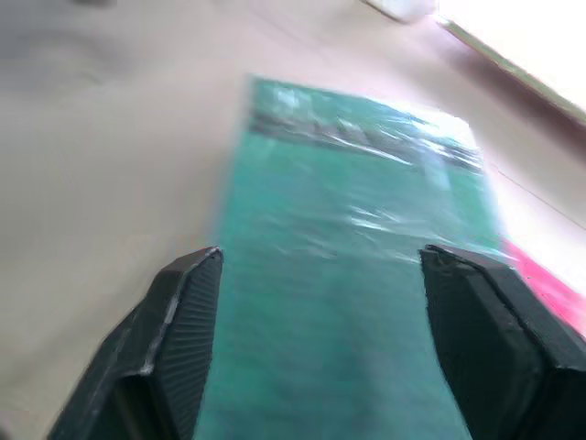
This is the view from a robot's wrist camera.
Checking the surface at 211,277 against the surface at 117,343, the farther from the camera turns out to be the surface at 211,277.
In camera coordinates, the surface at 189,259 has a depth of 9.0 centimetres.
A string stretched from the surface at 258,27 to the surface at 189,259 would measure 32.8 centimetres.
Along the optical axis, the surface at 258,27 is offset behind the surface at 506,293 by 28.6 centimetres.
